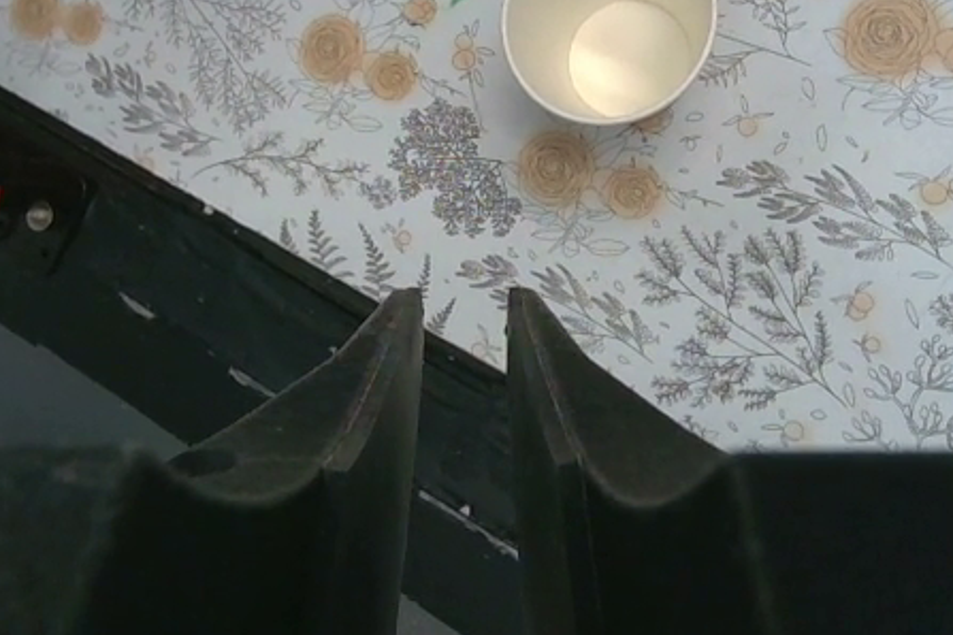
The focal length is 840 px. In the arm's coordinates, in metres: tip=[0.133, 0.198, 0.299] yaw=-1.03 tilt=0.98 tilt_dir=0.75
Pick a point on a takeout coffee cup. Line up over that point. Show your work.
Takeout coffee cup: at (608, 11)
Where the gripper would land: (639, 281)
Error right in the picture ≈ -0.013 m
Error up in the picture ≈ 0.138 m
Picture right, in the arm's axes = (cos(yaw), sin(yaw)) = (cos(-1.03), sin(-1.03)) = (0.515, -0.857)
Picture up, in the arm's axes = (-sin(yaw), cos(yaw)) = (0.857, 0.515)
Move = error right × picture right + error up × picture up = -0.013 × (0.515, -0.857) + 0.138 × (0.857, 0.515) = (0.112, 0.082) m
Goal = tip + move = (0.133, 0.198) + (0.112, 0.082) = (0.245, 0.280) m
Distance to move = √(0.112² + 0.082²) = 0.139 m
Lined up before the move (within 0.02 m)? 0.139 ≥ 0.02, so no
